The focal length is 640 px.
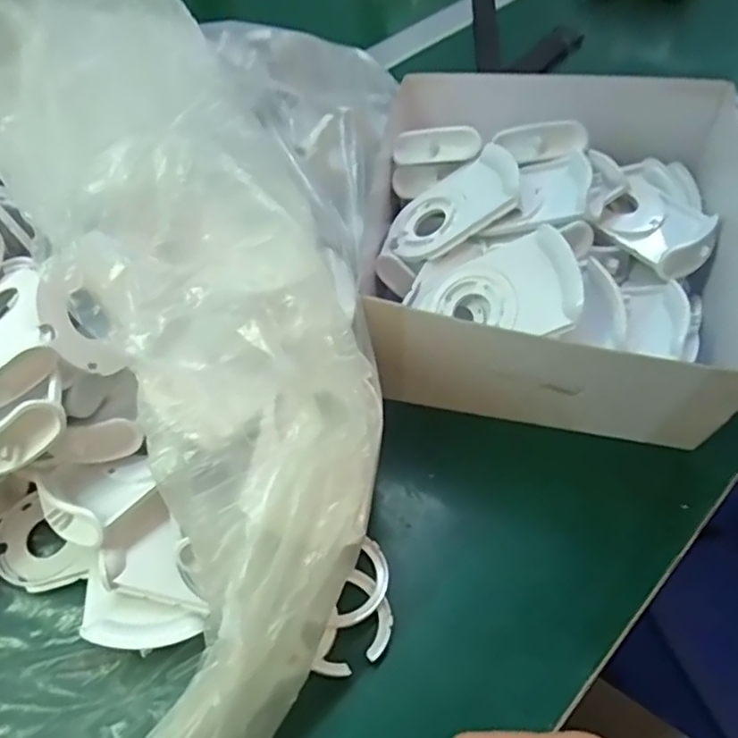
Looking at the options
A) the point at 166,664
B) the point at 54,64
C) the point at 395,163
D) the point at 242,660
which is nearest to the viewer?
the point at 242,660

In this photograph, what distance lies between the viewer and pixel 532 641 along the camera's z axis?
31.2cm

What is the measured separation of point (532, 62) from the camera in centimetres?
65.9

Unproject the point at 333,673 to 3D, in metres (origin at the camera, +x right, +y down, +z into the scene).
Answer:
(-0.016, 0.138, 0.293)

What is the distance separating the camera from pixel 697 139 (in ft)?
1.319

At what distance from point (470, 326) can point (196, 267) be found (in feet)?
0.425

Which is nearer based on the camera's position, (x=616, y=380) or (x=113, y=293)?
(x=113, y=293)

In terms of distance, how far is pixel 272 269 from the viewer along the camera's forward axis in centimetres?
28.8

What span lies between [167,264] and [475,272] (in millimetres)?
160

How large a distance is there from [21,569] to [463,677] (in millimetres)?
225

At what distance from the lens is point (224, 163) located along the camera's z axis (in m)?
0.276

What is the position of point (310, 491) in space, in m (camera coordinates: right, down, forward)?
(-0.024, 0.050, 0.263)

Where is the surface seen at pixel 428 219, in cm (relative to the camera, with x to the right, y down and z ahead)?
(3.6, -9.2, 39.6)

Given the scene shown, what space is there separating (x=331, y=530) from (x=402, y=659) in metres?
0.090

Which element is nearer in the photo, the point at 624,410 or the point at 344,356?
the point at 344,356

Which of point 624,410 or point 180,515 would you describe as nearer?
point 180,515

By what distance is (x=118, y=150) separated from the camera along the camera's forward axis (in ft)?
0.932

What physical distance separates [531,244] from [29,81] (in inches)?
10.79

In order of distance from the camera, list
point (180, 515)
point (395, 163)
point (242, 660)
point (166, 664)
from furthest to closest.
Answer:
point (395, 163) → point (166, 664) → point (180, 515) → point (242, 660)

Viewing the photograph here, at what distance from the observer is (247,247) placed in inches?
11.11

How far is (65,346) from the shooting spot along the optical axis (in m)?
0.277

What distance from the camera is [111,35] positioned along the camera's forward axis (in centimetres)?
34.4

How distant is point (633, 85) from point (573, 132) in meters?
0.055
